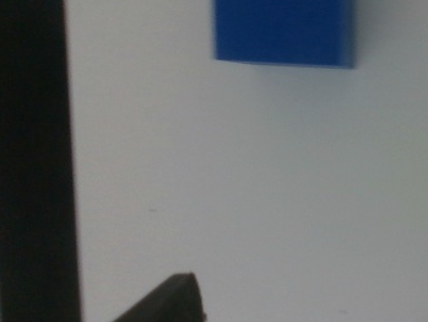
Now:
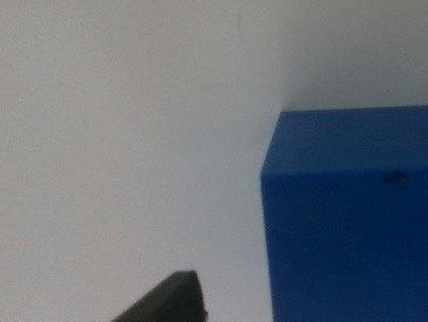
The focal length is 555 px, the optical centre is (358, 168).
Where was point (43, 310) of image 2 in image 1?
[99, 92]
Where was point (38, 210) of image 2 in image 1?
[106, 27]
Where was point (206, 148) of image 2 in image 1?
out of view
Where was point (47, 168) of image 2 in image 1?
[115, 2]
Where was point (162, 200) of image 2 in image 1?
[175, 26]
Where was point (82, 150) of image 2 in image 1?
out of view
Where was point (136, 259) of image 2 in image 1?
[156, 63]
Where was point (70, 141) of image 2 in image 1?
out of view
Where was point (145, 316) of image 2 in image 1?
on the gripper
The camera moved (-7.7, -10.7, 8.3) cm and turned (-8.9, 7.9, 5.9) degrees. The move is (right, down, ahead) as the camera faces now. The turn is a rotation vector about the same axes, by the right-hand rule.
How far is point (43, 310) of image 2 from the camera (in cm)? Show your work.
In image 1: (99, 92)
Lens distortion: small
With the camera's turn undone = (99, 92) rotated by (8.9, -7.9, -5.9) degrees = (-24, 26)
Shift in y = 26 - 310 = -284 px
Pixels from centre = 26 - 168 = -142 px
Depth = (focal length * move down - pixels from centre * move ahead) / shift = (555 * (-10.7) - (-142) * 8.3) / (-284) = (-5938.5 - (-1178.6)) / (-284) = -4759.9 / (-284) = 16.8 cm
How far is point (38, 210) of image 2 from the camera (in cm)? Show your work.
In image 1: (106, 27)
Lens distortion: small
With the camera's turn undone = (106, 27) rotated by (8.9, -7.9, -5.9) degrees = (-30, -50)
Shift in y = -50 - 210 = -260 px
Pixels from centre = -50 - 168 = -218 px
Depth = (focal length * move down - pixels from centre * move ahead) / shift = (555 * (-10.7) - (-218) * 8.3) / (-260) = (-5938.5 - (-1809.4)) / (-260) = -4129.1 / (-260) = 15.9 cm
